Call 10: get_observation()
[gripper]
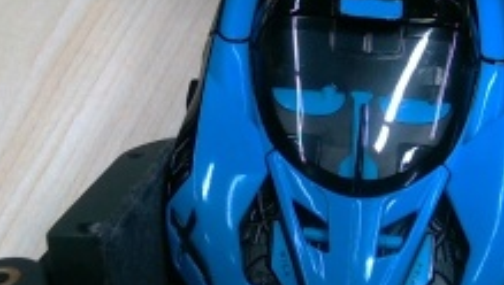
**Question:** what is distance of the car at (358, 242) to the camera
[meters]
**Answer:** ~0.072 m

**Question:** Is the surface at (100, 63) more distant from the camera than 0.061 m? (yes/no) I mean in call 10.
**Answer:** yes

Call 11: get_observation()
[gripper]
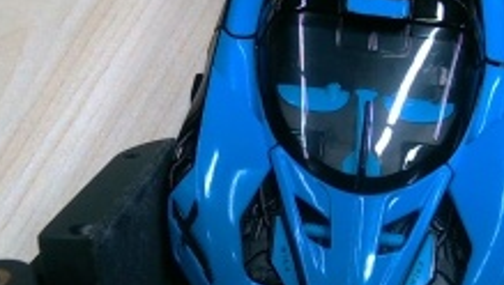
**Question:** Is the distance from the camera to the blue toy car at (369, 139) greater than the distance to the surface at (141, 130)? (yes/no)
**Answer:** no

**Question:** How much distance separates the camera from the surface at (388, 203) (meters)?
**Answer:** ~0.074 m

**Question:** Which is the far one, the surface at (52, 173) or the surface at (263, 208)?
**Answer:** the surface at (52, 173)

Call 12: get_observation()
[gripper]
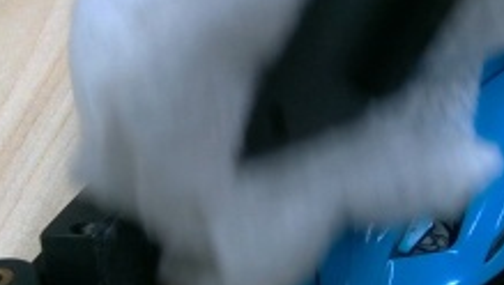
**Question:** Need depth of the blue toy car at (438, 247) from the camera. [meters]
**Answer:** ~0.073 m

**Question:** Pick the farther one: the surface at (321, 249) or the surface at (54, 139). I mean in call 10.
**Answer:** the surface at (54, 139)

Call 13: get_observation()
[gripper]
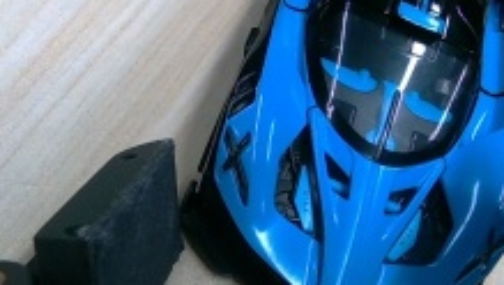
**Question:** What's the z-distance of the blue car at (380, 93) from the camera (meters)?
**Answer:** ~0.109 m

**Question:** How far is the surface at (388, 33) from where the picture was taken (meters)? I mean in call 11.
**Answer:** ~0.084 m

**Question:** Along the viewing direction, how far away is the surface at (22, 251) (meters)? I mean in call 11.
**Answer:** ~0.109 m

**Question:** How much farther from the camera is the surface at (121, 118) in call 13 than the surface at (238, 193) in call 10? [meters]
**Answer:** 0.041 m

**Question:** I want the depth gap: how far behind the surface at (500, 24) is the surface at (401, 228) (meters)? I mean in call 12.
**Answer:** ~0.025 m

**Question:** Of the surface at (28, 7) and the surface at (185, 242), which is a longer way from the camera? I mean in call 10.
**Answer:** the surface at (28, 7)

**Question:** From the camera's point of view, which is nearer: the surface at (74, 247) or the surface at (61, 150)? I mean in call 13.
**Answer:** the surface at (74, 247)

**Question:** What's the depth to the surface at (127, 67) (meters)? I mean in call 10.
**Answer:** ~0.131 m

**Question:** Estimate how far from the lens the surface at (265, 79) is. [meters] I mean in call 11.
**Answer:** ~0.085 m

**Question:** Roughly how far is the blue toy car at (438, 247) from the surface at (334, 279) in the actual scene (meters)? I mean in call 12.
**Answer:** ~0.016 m

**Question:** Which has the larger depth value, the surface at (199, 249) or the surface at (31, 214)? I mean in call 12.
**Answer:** the surface at (31, 214)

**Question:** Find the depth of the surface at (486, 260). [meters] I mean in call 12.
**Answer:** ~0.072 m

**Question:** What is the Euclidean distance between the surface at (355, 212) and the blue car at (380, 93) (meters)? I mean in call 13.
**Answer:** ~0.028 m

